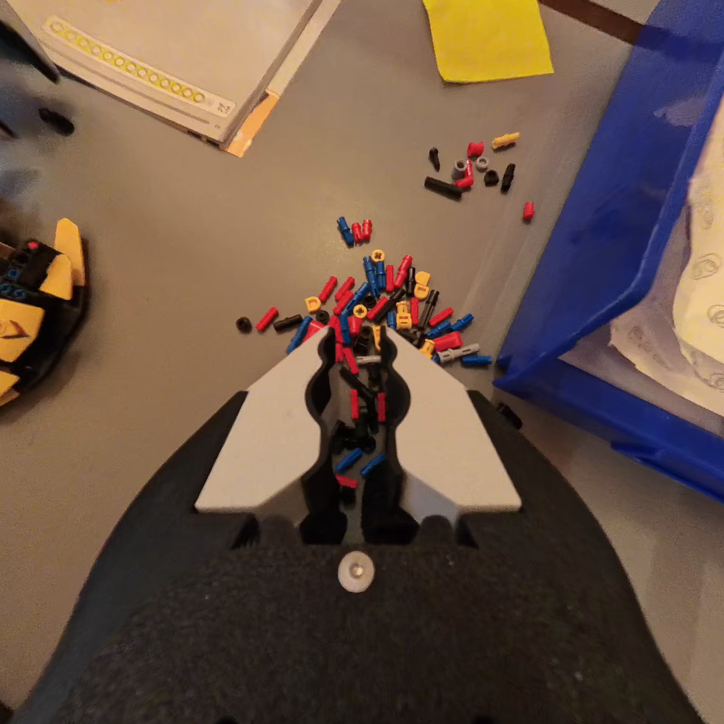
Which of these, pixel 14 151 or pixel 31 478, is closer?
pixel 31 478

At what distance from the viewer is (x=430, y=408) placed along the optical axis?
8.8 cm

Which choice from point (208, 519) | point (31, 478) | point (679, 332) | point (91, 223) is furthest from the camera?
point (91, 223)

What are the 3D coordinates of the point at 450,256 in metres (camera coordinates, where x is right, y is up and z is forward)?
(0.053, 0.063, 0.182)

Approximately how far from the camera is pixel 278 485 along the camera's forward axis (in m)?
0.067

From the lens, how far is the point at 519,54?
203mm

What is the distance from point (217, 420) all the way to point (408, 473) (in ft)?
0.175

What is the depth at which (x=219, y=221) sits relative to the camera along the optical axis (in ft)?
0.591

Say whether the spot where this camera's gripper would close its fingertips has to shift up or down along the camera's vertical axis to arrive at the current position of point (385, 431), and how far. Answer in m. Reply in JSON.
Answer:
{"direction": "down", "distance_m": 0.052}

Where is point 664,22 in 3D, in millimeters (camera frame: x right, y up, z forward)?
(160, 180, 161)

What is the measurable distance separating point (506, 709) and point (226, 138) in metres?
0.256

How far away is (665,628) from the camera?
15.3 cm

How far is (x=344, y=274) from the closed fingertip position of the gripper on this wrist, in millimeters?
45

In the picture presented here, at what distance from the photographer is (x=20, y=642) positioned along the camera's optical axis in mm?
143

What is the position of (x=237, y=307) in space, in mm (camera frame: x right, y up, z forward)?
(-71, 31, 173)

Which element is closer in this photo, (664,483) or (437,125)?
(664,483)

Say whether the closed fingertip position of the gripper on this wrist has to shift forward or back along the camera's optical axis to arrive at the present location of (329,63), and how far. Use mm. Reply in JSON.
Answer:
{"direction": "forward", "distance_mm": 46}

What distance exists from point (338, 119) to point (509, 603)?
0.243 m

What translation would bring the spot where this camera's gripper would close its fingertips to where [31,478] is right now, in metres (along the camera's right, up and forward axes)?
(-0.168, -0.075, 0.003)

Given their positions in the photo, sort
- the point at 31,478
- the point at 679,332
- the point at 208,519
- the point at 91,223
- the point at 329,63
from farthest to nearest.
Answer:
the point at 329,63 → the point at 91,223 → the point at 31,478 → the point at 679,332 → the point at 208,519

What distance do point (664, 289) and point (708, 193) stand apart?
4.2 centimetres

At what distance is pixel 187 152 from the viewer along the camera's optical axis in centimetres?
18.6

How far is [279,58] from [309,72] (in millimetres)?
22

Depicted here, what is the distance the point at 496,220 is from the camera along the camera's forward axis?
0.611ft

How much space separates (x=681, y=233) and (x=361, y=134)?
6.78 inches

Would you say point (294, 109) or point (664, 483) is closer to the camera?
point (664, 483)

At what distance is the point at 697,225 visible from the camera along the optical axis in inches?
4.22
